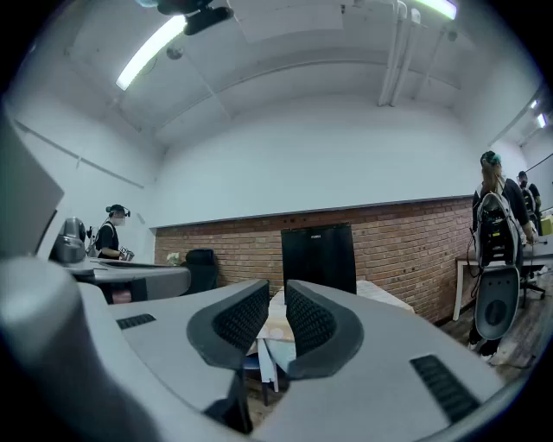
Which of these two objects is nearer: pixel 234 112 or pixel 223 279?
pixel 223 279

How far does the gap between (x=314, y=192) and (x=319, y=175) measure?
184 millimetres

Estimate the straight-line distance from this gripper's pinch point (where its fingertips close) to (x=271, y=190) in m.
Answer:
1.213

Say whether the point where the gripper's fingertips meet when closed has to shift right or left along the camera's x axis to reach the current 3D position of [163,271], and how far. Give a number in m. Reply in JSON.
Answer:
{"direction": "left", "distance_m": 0.080}

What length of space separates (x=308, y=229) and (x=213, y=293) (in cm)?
72.0

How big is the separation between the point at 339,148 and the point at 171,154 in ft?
9.637

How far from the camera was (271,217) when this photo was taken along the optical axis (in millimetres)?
1359

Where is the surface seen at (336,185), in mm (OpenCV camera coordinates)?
(548, -291, 1123)

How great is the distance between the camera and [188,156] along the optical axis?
6.001 ft

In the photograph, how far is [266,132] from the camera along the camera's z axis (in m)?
1.478

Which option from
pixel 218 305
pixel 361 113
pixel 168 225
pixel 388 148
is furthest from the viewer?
pixel 168 225

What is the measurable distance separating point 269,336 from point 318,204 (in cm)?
102.6

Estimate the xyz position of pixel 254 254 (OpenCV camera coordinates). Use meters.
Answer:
(-0.233, 0.390, 1.314)

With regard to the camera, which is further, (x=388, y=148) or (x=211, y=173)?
(x=211, y=173)

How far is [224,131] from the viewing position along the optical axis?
67.62 inches

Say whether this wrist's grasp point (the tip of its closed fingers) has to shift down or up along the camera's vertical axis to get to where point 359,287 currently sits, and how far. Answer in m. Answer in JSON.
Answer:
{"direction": "down", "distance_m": 0.514}

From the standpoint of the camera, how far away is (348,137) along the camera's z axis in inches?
46.77

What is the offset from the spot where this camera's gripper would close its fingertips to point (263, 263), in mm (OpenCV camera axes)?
(-123, 421, 1160)

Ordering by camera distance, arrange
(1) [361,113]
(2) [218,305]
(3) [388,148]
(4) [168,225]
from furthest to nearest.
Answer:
(4) [168,225]
(1) [361,113]
(3) [388,148]
(2) [218,305]

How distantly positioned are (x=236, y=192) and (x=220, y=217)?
324 millimetres

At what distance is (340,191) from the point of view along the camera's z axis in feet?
3.623

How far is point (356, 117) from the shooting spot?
47.80 inches

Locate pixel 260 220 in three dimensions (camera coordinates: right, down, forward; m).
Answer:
(-0.175, 0.041, 1.384)

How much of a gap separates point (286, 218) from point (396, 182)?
3.786 ft

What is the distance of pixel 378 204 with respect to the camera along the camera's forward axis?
101.0 centimetres

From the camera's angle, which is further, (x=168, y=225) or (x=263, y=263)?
(x=168, y=225)

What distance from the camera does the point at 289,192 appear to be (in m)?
1.225
